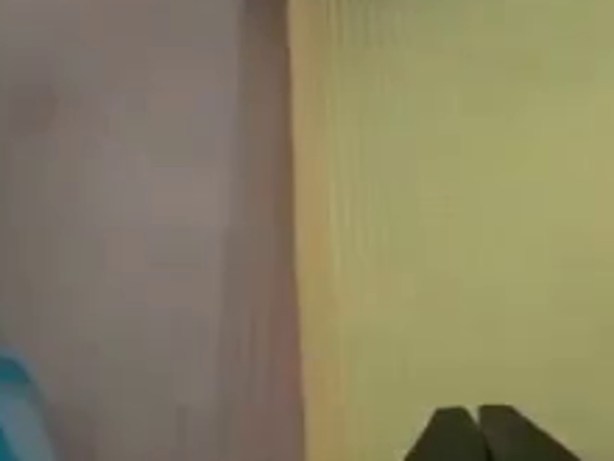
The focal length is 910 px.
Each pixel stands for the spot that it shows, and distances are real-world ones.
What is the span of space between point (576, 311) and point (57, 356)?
0.08m

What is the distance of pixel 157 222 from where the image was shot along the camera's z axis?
0.16 metres

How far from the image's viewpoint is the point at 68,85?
17.7cm

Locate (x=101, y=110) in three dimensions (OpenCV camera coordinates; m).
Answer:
(-0.038, -0.022, 0.173)

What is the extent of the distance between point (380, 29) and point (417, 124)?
2.2 cm

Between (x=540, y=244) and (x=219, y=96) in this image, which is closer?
(x=540, y=244)

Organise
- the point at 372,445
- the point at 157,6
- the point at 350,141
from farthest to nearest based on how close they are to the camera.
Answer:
1. the point at 157,6
2. the point at 350,141
3. the point at 372,445

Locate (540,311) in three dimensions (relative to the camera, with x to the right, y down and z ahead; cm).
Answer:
(3.7, 1.3, 14.0)

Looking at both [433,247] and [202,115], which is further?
[202,115]

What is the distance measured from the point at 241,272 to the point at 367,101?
0.04 m

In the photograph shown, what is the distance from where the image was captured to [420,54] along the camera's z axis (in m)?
0.16

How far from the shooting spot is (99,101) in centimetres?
17.4

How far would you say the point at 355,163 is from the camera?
0.515ft

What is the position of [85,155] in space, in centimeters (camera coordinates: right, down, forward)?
(-4.0, -1.3, 16.9)

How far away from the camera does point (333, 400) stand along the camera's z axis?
0.457 ft

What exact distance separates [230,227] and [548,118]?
0.06 m

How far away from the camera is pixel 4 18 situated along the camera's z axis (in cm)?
18.7

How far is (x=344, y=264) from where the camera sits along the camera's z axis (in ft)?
0.49

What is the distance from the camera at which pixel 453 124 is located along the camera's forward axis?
0.515ft

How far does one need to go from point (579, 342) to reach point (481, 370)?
16 mm

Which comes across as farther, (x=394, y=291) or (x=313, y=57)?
(x=313, y=57)

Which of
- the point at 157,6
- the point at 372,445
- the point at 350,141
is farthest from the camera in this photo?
the point at 157,6
